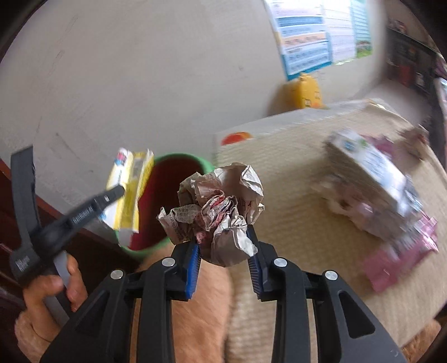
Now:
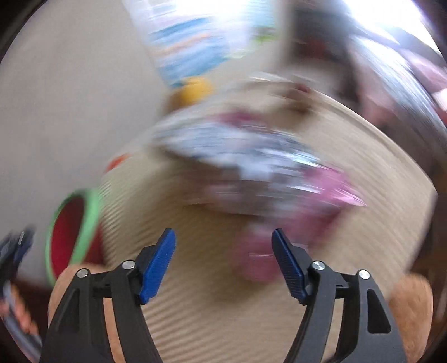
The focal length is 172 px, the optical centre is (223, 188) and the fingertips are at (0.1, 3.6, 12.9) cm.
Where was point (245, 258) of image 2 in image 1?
[378, 271]
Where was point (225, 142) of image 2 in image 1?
[388, 175]
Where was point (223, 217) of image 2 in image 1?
[354, 229]
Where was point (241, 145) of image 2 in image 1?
[398, 182]
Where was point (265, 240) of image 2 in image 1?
[393, 262]
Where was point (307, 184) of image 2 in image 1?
[420, 228]
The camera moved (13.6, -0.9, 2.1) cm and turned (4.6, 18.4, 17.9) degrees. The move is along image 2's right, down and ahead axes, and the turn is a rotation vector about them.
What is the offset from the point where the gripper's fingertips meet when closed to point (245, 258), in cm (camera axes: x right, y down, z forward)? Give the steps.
Match in image 1: (378, 271)
Lens distortion: too large to triangulate
Depth ≈ 14.9 cm
Right of the camera ≈ 2.0 cm
Down from the camera ≈ 6.4 cm
Offset = (right, down, depth) - fingertips = (2.0, 6.4, 14.9) - (0.1, 3.6, 12.9) = (1.9, 2.8, 2.0) cm
Between the fingers? no
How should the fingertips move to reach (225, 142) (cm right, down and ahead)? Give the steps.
Match in image 1: (388, 175)
Lens distortion: too large to triangulate
Depth ≈ 16.6 cm
Right of the camera ≈ 0.1 cm
Down from the camera ≈ -4.6 cm
Offset = (right, down, depth) - fingertips = (0.1, -4.6, 16.6) - (0.1, 3.6, 12.9) = (0.0, -8.2, 3.7) cm
Between the fingers? no
